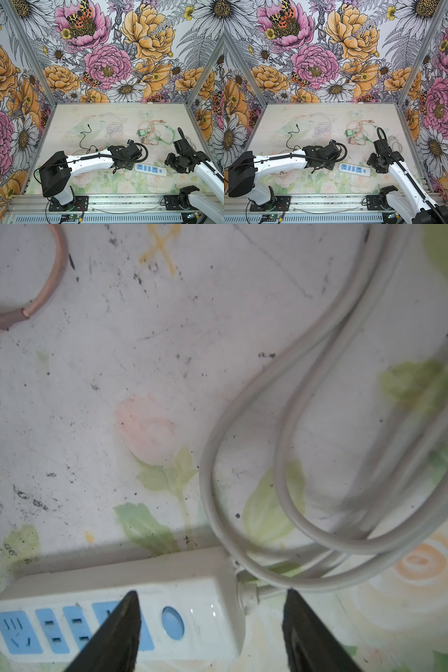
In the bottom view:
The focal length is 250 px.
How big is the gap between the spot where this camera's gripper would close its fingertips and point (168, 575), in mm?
55

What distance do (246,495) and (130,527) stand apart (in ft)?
0.269

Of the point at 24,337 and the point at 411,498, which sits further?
the point at 24,337

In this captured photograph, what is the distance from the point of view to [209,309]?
5.12 inches

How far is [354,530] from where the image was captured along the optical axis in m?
0.136

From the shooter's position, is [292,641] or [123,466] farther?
[123,466]

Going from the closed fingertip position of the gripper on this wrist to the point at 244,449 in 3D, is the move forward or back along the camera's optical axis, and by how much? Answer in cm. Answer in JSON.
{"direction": "forward", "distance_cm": 4.7}

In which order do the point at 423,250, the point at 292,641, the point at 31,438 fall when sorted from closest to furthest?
the point at 292,641 → the point at 423,250 → the point at 31,438

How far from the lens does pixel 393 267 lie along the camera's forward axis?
10.9cm

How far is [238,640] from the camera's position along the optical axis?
0.135m

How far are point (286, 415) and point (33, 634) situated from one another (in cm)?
21.5

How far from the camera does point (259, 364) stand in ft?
0.430

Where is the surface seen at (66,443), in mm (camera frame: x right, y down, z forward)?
(-104, -3, 161)

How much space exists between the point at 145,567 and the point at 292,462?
0.107 meters

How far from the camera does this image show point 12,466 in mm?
174

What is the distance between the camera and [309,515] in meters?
0.141

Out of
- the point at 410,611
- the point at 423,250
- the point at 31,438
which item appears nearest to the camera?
the point at 423,250

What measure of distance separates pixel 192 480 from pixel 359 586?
111 mm

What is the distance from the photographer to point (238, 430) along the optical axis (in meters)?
0.139

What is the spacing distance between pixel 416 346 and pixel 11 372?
0.748 feet

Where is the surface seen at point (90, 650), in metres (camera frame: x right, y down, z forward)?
(-0.035, 0.050, 0.063)

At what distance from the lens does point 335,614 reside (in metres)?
0.150

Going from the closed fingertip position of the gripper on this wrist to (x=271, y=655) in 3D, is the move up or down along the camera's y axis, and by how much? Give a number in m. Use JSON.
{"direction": "down", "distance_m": 0.075}

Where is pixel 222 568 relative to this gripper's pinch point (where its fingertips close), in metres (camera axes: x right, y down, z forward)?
(0.003, 0.007, 0.043)

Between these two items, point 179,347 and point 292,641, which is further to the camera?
point 179,347

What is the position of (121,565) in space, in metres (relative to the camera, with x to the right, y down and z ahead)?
(-0.069, 0.073, 0.161)

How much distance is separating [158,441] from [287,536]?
0.092m
